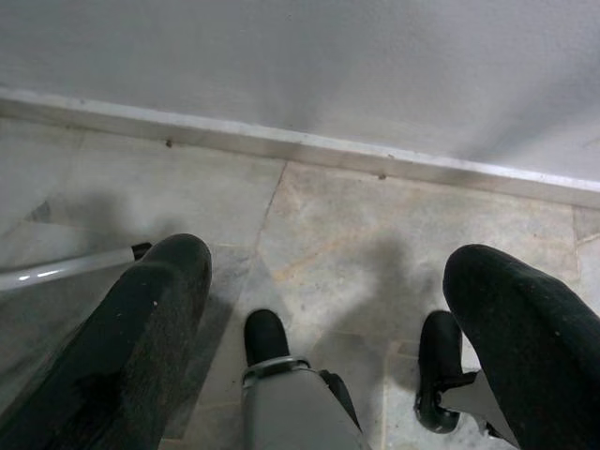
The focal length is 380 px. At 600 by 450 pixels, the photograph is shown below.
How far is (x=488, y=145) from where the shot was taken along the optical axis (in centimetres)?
55.3

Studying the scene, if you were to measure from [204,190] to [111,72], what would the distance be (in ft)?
0.754

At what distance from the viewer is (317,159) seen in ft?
2.200

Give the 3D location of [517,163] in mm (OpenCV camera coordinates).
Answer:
(333, -100, 600)

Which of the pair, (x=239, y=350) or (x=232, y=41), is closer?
(x=232, y=41)

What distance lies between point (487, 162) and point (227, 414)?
57.5 cm

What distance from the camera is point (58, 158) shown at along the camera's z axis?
65.5cm

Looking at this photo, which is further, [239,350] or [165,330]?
[239,350]

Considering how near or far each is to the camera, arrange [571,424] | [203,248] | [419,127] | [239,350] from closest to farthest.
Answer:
[571,424] < [203,248] < [419,127] < [239,350]

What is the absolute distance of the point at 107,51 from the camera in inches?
17.42

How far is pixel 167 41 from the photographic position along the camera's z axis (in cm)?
40.9

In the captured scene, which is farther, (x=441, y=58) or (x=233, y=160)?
(x=233, y=160)

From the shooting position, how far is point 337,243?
26.88 inches

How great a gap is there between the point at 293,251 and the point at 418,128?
29.0cm

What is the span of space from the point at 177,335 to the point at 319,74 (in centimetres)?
41.0

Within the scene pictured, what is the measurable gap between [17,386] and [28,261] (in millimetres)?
193

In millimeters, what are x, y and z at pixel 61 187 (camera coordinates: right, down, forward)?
(-417, -67, 648)

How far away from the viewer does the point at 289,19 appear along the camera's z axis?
35.5 centimetres

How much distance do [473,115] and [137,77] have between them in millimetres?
434

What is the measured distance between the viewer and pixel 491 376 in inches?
3.26

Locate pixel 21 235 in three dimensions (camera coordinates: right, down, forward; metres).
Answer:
(-0.472, 0.014, 0.628)

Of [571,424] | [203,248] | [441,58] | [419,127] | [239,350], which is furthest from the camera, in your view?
[239,350]

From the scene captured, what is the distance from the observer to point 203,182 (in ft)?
2.160
